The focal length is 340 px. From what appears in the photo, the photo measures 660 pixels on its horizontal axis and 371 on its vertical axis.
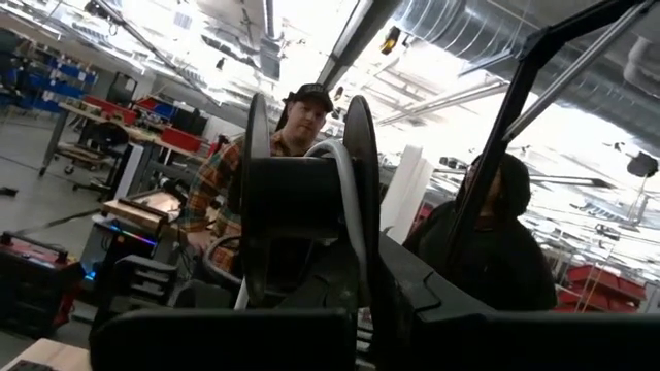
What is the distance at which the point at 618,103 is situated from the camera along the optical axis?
2585mm

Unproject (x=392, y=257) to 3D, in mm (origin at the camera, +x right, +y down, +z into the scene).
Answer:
(15, 17, 83)

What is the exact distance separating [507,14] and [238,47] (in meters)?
3.673

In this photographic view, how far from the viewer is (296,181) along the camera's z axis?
0.352 feet

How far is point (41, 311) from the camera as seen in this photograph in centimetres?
183.9

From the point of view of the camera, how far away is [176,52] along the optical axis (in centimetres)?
495.1

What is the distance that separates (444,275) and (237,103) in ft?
16.447

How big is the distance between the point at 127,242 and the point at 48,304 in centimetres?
56.9

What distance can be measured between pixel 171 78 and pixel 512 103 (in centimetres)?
535.2

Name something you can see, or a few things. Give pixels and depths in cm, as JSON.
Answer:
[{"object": "spool", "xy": [308, 196], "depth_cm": 10.7}]

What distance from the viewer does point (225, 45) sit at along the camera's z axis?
15.971 feet

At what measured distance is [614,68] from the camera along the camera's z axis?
2.505 m

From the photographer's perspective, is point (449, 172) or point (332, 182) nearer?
point (332, 182)

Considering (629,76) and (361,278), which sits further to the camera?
(629,76)

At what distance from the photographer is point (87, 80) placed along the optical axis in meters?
4.876

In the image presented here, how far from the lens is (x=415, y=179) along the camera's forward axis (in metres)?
4.455

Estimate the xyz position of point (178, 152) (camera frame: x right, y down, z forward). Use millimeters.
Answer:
(-2083, -493, 4521)

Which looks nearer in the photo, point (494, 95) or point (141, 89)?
point (494, 95)
